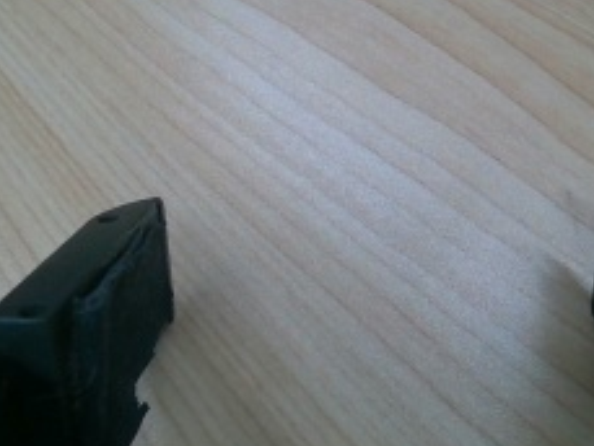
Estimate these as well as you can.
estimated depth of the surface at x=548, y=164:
12cm
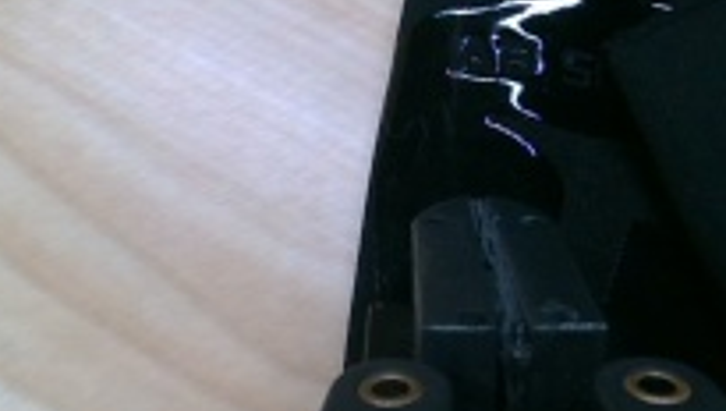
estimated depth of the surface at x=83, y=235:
12cm
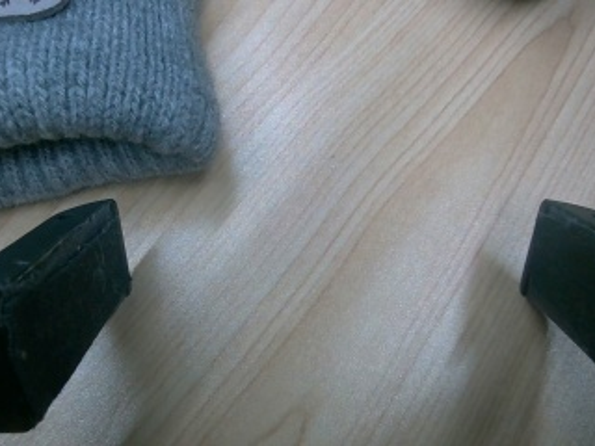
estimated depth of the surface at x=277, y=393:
9cm
